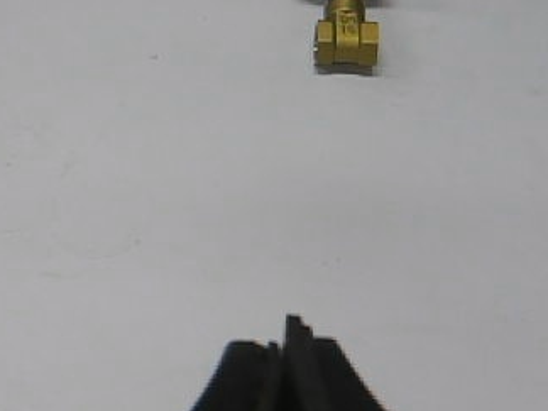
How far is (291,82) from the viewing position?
1.497 feet

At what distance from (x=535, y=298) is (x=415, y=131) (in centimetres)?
11.0

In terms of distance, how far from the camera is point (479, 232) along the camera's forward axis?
401mm

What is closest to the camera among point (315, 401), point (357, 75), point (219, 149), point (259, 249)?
point (315, 401)

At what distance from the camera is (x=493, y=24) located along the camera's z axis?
0.491 meters

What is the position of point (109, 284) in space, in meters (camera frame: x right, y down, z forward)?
(-0.074, 0.036, 0.375)

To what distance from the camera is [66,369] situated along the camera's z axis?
350mm

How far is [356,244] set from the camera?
1.293 ft

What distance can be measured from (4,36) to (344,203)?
217 mm

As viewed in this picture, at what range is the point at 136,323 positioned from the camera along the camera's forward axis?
0.364 metres

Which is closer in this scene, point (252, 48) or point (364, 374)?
point (364, 374)

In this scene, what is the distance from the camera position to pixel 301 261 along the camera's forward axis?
0.387 metres

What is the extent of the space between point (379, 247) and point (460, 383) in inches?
2.92

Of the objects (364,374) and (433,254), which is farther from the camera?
(433,254)

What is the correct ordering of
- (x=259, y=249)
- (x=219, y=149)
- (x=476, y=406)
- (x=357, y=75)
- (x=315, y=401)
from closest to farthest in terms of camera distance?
(x=315, y=401) → (x=476, y=406) → (x=259, y=249) → (x=219, y=149) → (x=357, y=75)

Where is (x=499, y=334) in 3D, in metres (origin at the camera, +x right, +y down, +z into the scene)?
(0.100, 0.057, 0.368)

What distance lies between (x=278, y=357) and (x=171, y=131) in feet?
1.040

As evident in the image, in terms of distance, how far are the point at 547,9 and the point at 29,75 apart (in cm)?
30.5

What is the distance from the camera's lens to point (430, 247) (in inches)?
15.52

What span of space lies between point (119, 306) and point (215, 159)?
0.311ft

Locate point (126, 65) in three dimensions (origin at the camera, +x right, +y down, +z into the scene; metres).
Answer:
(-0.082, -0.078, 0.459)

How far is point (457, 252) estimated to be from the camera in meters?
0.393

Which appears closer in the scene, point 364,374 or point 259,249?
point 364,374
